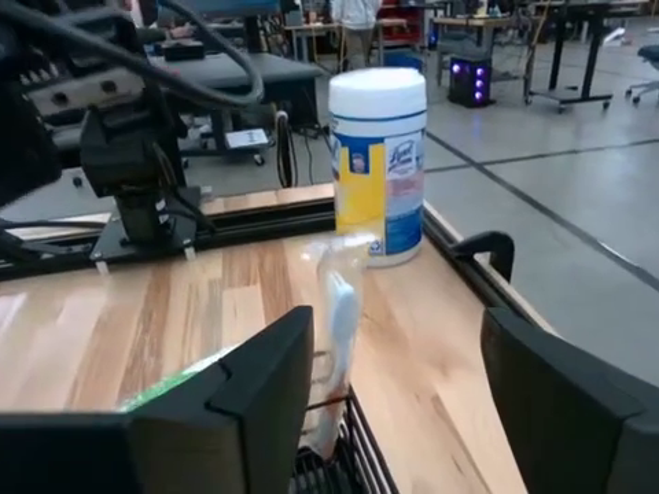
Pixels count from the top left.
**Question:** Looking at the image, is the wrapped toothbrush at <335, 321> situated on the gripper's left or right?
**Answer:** With the gripper as reference, the wrapped toothbrush at <335, 321> sits to the left.

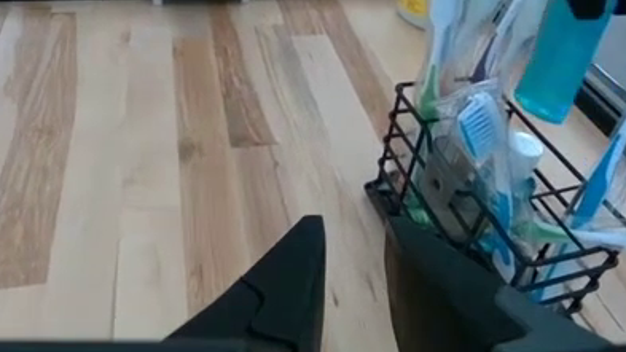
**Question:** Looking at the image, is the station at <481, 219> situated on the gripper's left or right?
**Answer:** With the gripper as reference, the station at <481, 219> sits to the right.

